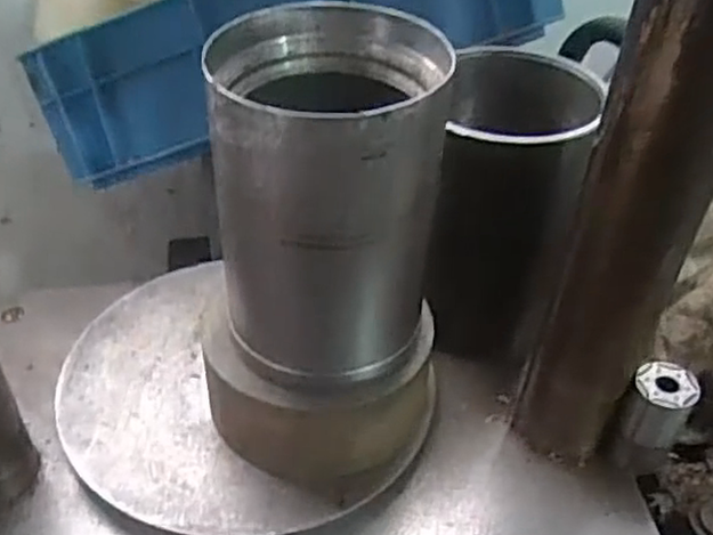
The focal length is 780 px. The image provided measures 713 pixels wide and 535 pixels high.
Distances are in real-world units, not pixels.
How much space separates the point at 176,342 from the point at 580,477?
302 mm

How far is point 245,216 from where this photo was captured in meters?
0.401

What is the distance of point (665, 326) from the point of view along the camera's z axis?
688 millimetres

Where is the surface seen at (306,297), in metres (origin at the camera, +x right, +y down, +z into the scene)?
(-0.028, 0.018, 0.424)

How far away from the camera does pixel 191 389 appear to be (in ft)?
1.758

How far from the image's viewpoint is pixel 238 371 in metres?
0.457

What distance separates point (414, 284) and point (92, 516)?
25.4 cm

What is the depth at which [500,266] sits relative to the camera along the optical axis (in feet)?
1.889

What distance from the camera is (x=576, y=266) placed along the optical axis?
0.460 meters

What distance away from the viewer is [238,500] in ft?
1.536

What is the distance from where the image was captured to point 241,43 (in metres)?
0.417

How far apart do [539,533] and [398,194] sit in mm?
242

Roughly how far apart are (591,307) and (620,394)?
0.254ft

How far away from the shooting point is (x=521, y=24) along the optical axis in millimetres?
656

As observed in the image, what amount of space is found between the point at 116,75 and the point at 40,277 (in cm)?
51.2

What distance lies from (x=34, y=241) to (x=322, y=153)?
0.814 metres

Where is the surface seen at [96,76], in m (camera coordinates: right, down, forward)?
(-0.215, -0.152, 0.655)

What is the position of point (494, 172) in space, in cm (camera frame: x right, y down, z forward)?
(9.3, -6.1, 55.5)
